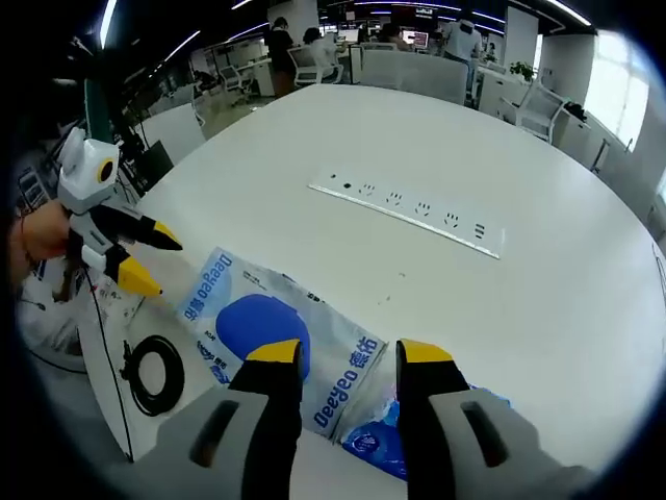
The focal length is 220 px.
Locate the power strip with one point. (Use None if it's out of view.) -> 416,214
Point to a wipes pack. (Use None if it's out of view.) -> 271,328
